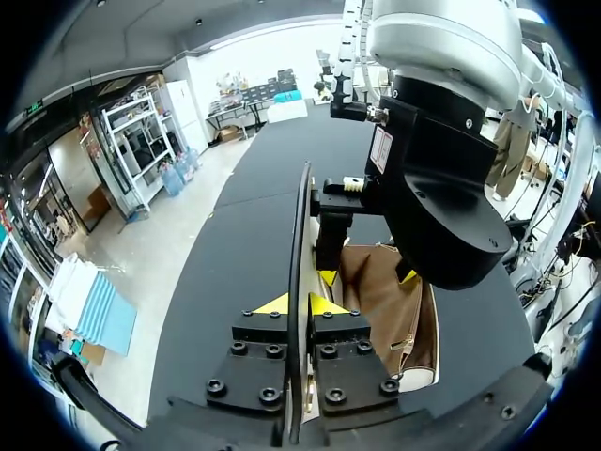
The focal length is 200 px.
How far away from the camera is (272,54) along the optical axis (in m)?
3.724

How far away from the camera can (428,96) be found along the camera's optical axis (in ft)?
0.263

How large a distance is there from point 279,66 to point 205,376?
5.776m

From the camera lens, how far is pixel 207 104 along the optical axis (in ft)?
14.083

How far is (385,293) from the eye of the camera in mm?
237

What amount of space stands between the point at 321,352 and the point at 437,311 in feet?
0.927

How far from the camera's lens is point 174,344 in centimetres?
26.8

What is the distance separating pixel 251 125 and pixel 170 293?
462.7 cm

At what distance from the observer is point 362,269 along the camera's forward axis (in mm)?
272

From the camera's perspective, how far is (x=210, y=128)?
457.6cm

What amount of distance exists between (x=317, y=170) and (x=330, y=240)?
511 mm

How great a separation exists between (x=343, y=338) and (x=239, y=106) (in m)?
5.591

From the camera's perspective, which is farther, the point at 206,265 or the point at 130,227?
the point at 130,227

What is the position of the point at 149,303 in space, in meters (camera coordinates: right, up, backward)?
(-1.348, -0.706, -1.300)

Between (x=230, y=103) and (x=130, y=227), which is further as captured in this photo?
(x=230, y=103)

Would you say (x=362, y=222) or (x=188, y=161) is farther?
(x=188, y=161)

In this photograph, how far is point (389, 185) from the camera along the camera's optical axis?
0.114m

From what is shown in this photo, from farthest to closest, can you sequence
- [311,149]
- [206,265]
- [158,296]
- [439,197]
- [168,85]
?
[168,85]
[158,296]
[311,149]
[206,265]
[439,197]

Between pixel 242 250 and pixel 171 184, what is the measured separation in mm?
3244

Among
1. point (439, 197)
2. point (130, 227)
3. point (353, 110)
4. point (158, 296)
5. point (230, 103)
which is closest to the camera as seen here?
point (439, 197)

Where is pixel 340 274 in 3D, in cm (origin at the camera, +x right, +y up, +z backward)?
(6.1, -7.7, -29.1)

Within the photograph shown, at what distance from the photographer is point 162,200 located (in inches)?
113.37

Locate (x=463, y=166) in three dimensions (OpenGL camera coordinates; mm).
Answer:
(99, 35, -87)
